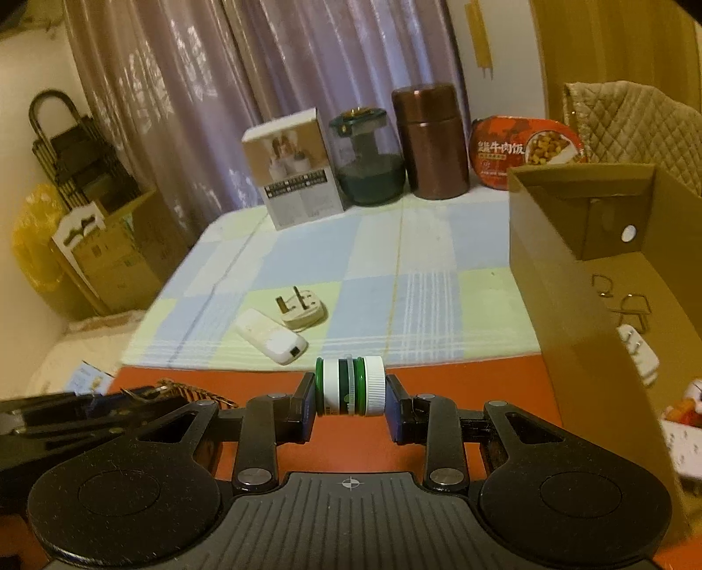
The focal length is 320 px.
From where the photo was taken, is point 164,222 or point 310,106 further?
point 310,106

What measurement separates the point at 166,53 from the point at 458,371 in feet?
5.850

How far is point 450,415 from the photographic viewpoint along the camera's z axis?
0.273 feet

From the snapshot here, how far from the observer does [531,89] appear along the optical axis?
1.669 feet

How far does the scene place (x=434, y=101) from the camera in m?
0.433

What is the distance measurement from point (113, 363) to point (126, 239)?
440mm

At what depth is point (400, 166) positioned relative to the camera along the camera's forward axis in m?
0.544

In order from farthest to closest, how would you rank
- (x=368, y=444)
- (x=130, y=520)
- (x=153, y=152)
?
(x=153, y=152) → (x=368, y=444) → (x=130, y=520)

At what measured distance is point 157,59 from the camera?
107.6cm

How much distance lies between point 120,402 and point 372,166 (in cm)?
50.2

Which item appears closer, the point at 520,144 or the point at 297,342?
the point at 297,342

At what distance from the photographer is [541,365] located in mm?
269

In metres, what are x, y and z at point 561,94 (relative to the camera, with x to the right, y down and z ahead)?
(0.413, -0.406, 0.442)

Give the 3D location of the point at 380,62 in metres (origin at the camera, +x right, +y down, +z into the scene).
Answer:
(0.129, -0.984, 1.079)

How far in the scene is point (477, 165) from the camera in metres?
0.516

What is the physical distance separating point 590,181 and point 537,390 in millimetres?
231

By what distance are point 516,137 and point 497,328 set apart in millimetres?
356

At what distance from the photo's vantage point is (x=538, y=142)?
42.9 cm

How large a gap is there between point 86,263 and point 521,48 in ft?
5.288

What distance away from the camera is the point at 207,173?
1.529 m

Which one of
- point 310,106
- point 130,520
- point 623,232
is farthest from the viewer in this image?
point 310,106

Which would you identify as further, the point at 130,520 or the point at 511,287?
the point at 511,287

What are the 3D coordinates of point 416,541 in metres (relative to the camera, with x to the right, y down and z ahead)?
(0.011, 0.038, 0.041)
